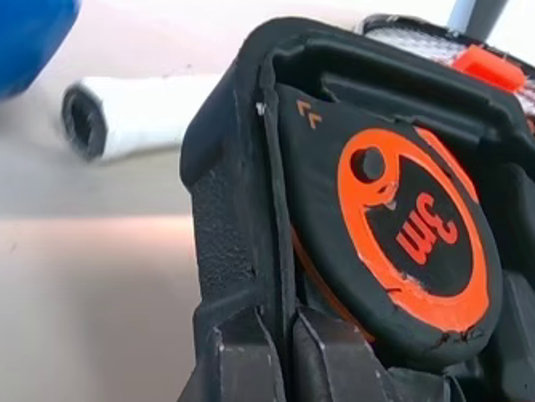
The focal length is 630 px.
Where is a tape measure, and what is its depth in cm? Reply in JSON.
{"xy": [394, 245], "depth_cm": 11.9}
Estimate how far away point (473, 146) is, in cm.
15.6
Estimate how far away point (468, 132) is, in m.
0.156
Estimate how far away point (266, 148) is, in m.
0.110
